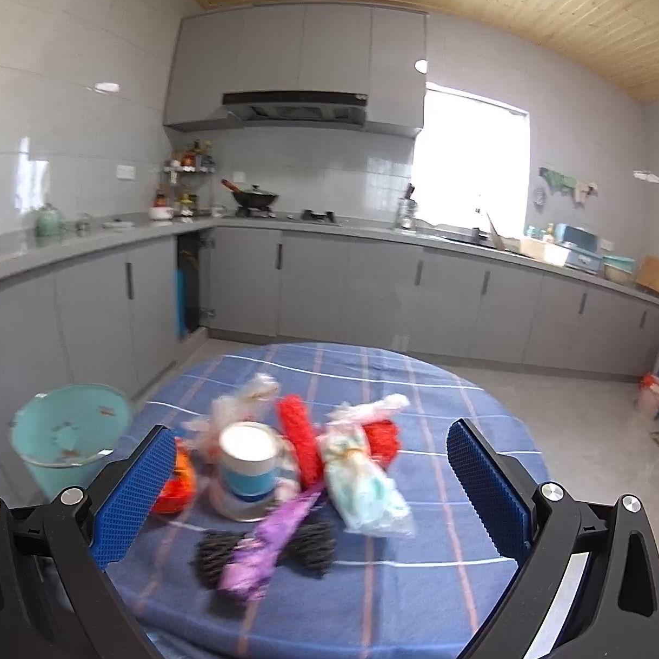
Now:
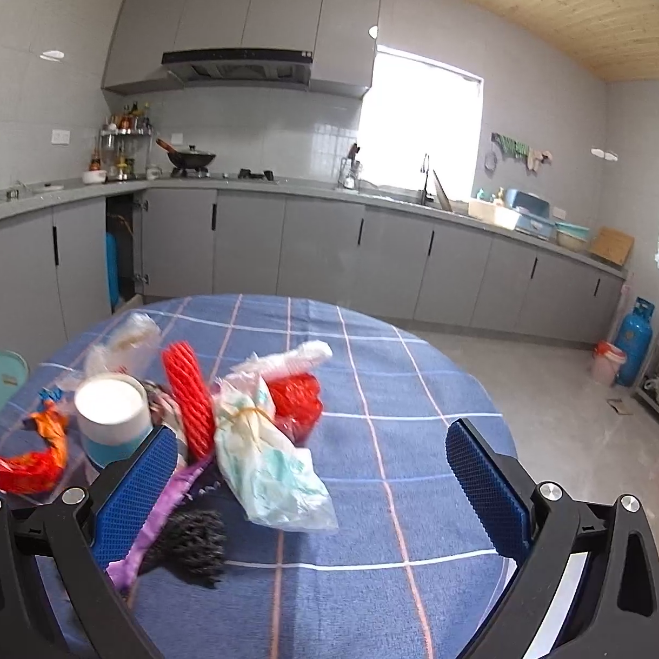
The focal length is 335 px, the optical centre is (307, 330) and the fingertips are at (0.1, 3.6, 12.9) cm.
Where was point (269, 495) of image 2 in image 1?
[373, 510]
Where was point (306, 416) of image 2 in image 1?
[388, 453]
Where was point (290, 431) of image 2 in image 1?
[379, 465]
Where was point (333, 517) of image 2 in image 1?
[413, 525]
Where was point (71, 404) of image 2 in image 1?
[199, 441]
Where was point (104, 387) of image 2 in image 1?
[244, 433]
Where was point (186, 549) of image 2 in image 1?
[308, 550]
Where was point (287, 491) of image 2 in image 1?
[384, 507]
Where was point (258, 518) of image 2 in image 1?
[364, 525]
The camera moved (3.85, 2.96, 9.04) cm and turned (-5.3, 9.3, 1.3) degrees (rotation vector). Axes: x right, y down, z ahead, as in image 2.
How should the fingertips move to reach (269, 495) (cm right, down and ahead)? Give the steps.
Match in image 1: (373, 510)
Lens distortion: too large to triangulate
Depth by eye ≈ 17.5 cm
Right of the camera ≈ -2.2 cm
Down from the camera ≈ 9.5 cm
From the fingertips = (right, down, depth) - fingertips = (-2.2, 9.5, 17.5) - (0.1, 3.6, 12.9) = (-2.3, 5.9, 4.6) cm
Would the fingertips close on that exact spot? no
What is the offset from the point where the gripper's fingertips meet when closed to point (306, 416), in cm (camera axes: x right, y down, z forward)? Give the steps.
Match in image 1: (388, 453)
Lens distortion: too large to triangulate
Depth by eye ≈ 30.6 cm
Right of the camera = (x - centre x) * depth / focal length = (306 - 307) * 30.6 / 335 = -0.1 cm
Down from the camera = (y - centre y) * depth / focal length = (416 - 330) * 30.6 / 335 = 7.9 cm
From the fingertips = (right, down, depth) - fingertips = (-0.1, 7.9, 30.6) - (0.1, 3.6, 12.9) = (-0.2, 4.3, 17.7) cm
Would the fingertips close on that exact spot? no
